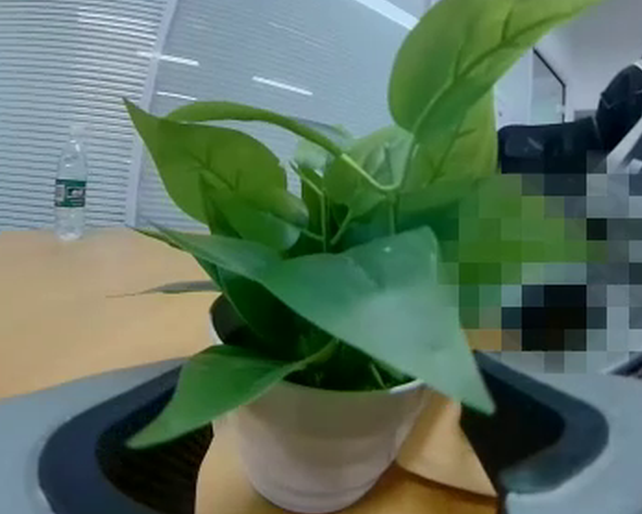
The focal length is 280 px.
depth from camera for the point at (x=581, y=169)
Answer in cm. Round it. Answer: About 53 cm.
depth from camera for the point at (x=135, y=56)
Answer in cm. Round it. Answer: About 66 cm.
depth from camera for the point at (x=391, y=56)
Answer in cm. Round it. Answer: About 101 cm.
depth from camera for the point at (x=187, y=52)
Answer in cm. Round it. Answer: About 72 cm.
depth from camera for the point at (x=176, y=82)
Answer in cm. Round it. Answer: About 74 cm.
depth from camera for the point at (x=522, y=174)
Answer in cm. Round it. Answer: About 70 cm.
